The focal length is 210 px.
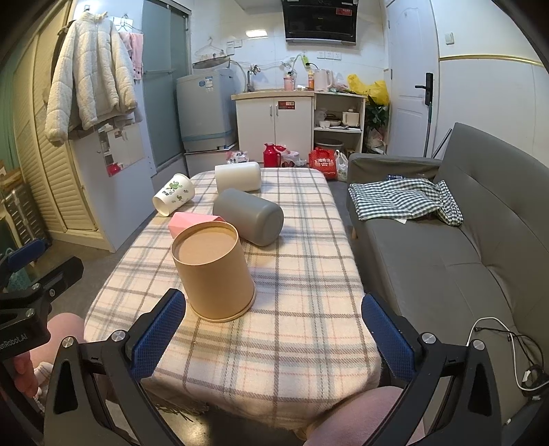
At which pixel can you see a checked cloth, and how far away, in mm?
(405, 201), 775 mm

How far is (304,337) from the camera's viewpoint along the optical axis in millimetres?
206

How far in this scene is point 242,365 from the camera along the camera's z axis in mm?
181

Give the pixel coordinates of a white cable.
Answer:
(514, 353)

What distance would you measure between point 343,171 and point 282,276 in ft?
5.539

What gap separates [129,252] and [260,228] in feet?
0.839

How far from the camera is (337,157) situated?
175.5 cm

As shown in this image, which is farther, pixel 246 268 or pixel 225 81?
pixel 225 81

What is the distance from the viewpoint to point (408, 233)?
668 mm

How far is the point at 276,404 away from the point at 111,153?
150.0cm

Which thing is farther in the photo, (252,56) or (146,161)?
(252,56)

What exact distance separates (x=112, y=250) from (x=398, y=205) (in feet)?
5.434

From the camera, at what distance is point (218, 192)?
0.466 meters

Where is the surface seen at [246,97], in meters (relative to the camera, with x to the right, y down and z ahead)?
(-0.260, -1.213, 1.643)

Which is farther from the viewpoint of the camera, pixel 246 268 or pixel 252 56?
pixel 252 56

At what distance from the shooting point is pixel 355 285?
260mm

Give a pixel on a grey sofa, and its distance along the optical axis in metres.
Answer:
(446,261), 0.534 metres

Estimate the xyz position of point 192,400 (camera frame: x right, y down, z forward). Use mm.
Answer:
(-87, 180, 157)

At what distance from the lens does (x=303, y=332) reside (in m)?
0.211

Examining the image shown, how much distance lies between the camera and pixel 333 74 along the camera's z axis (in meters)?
1.533
